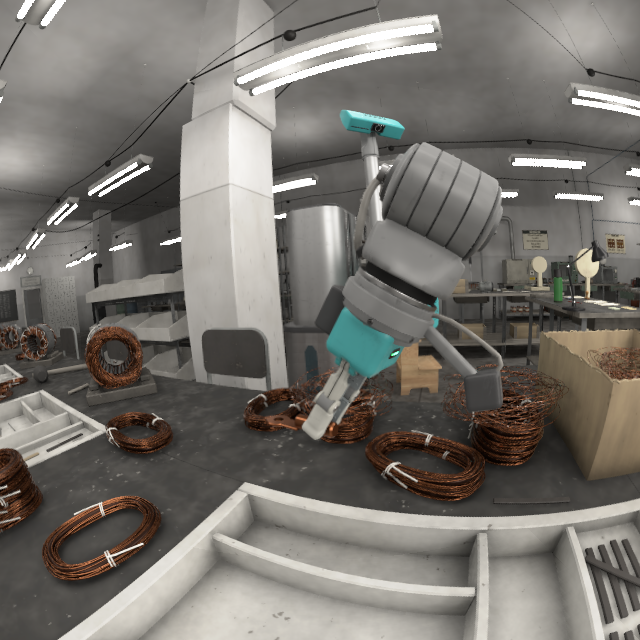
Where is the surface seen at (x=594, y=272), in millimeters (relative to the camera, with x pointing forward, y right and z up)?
(2603, 3318, 574)

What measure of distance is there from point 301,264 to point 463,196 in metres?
0.68

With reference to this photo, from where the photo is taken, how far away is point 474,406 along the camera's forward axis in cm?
17.0

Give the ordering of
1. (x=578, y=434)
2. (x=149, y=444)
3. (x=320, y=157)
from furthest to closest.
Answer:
1. (x=320, y=157)
2. (x=149, y=444)
3. (x=578, y=434)

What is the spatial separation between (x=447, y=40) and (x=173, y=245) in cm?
950.3

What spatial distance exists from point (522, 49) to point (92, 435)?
5.02 m

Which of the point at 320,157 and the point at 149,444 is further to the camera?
the point at 320,157

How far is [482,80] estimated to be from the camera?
304.7cm

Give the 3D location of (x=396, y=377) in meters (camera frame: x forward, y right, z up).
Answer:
(2.891, 0.749, -0.563)

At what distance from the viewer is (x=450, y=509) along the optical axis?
0.30 meters

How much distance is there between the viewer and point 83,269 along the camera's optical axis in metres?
9.51

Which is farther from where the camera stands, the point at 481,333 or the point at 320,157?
the point at 320,157

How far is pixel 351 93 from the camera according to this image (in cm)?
377.4

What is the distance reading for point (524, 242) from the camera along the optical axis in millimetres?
5548

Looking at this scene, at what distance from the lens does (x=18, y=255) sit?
446.7 cm

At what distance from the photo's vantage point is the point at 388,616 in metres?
0.20

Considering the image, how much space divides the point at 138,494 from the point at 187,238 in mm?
1922

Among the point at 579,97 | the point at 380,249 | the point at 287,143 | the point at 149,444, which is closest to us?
the point at 380,249

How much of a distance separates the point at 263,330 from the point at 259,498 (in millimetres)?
1807

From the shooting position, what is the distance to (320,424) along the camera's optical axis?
0.23 metres

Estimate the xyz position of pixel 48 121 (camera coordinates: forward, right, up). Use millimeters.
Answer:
(2571, -4099, 2997)

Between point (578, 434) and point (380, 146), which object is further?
point (380, 146)

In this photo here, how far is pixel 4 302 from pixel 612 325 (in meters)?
13.56
